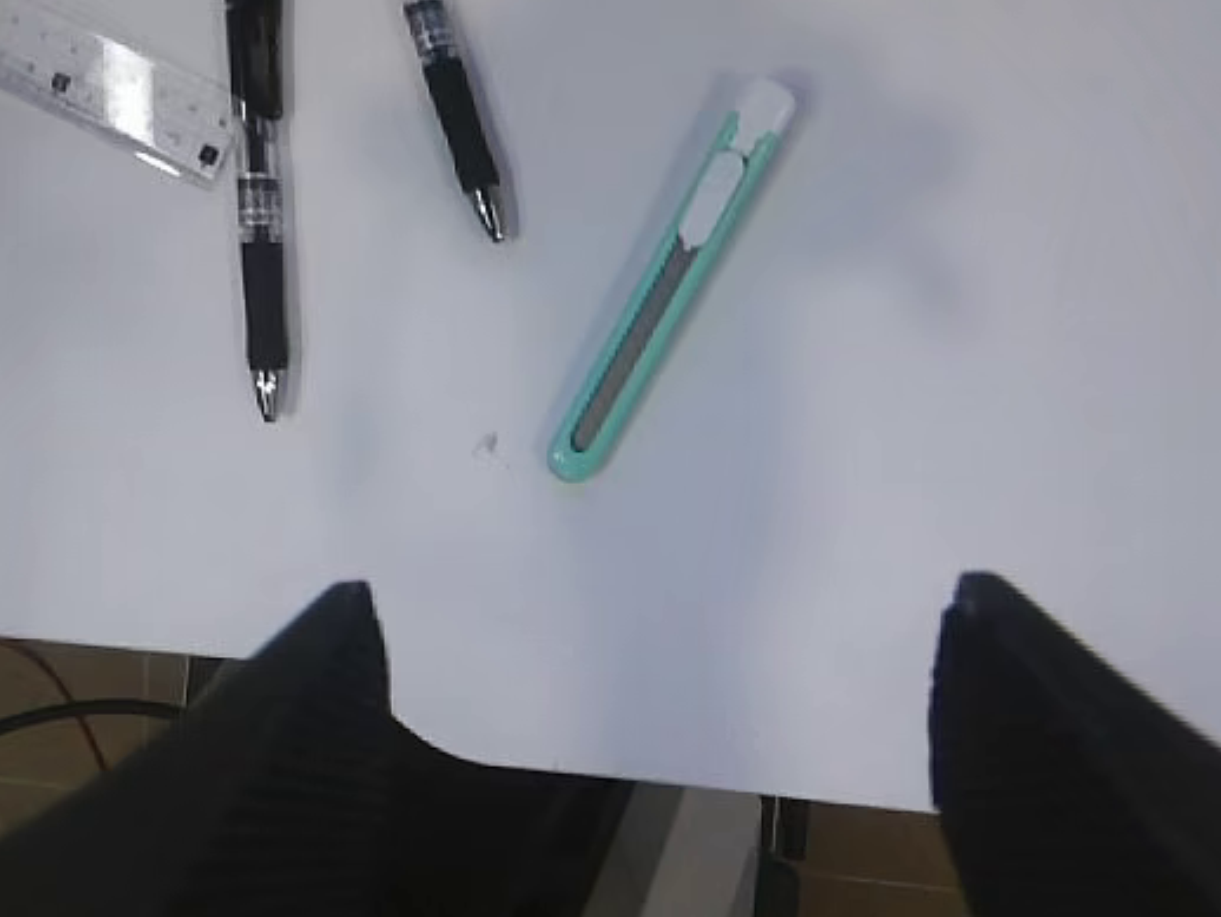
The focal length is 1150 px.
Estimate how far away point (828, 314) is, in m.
0.33
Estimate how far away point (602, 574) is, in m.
0.34
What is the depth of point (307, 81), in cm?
35.2
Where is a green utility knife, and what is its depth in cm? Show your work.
Pixel: (746, 142)
Endpoints: (565, 480), (779, 84)
Span in pixels = sqrt((779 - 565)^2 + (480 - 84)^2) = 450 px
Real span ≈ 12.8 cm
Depth = focal length * real span / span in pixels = 1150 * 12.8 / 450 = 32.7 cm
